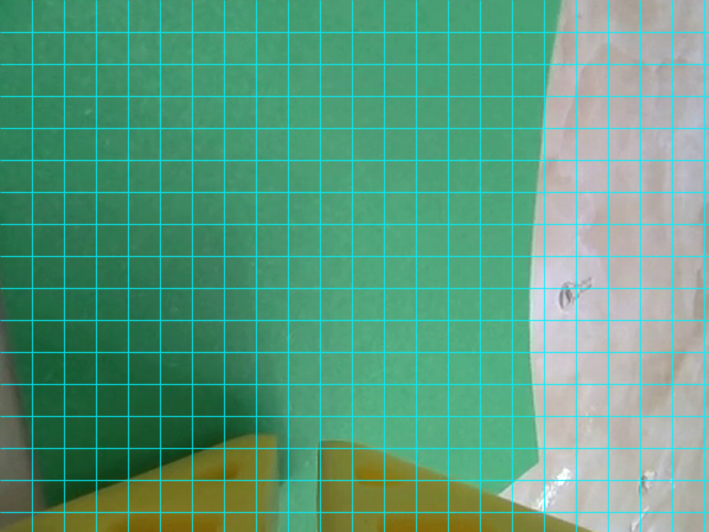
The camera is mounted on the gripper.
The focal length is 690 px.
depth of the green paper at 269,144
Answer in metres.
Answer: 0.090 metres
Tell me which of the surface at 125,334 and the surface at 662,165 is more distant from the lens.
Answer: The surface at 662,165
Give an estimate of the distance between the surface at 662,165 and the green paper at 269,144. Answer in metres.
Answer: 0.130 metres
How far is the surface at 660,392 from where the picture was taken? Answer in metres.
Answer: 0.196 metres
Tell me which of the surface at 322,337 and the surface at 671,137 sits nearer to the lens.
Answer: The surface at 322,337
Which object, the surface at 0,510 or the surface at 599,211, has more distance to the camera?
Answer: The surface at 599,211
